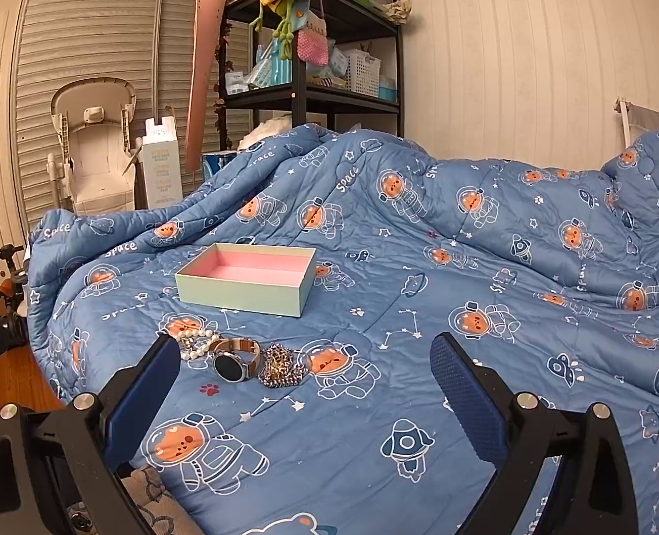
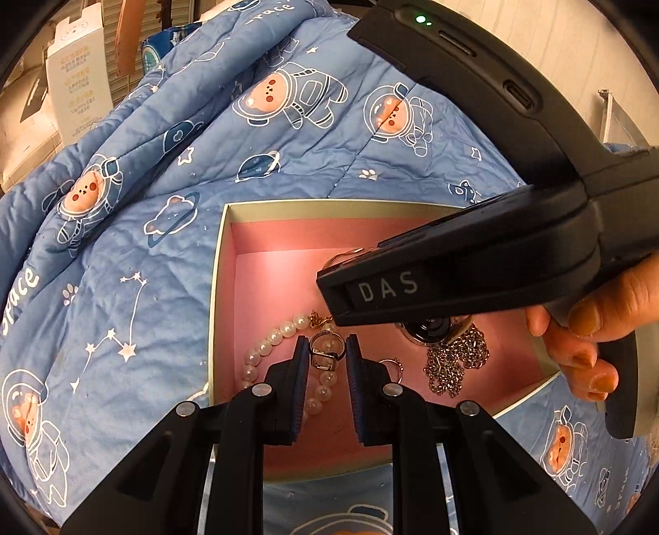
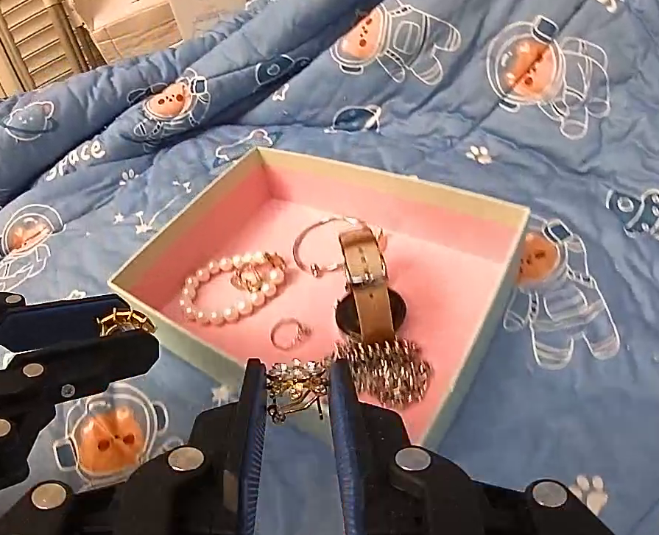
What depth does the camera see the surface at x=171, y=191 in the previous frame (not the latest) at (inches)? 8.2
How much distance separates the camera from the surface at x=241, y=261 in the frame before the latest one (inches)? 7.0
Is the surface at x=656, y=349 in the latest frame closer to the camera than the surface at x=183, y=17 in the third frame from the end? yes
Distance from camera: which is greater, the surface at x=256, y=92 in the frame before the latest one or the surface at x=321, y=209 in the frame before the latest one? surface at x=256, y=92 in the frame before the latest one
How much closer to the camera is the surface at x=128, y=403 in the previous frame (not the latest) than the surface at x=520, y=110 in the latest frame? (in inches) 8.8
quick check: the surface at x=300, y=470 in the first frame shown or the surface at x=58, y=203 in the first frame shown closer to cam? surface at x=300, y=470 in the first frame shown
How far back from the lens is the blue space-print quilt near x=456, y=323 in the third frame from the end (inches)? 16.7
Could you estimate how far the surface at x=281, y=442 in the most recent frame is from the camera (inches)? 8.4
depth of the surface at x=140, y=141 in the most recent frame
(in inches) 16.2
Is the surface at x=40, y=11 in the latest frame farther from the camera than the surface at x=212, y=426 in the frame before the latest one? yes
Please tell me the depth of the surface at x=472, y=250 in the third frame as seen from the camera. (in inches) 10.9
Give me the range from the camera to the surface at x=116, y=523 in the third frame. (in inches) 2.3
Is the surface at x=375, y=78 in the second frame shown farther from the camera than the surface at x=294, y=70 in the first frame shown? no
